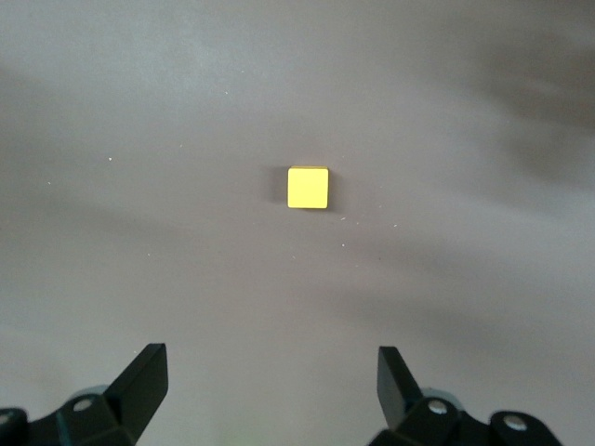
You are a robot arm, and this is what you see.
[INFO] planar gripper move to the yellow block seen at (307, 180) (inches; use signs: + is left and down): (-1, -3)
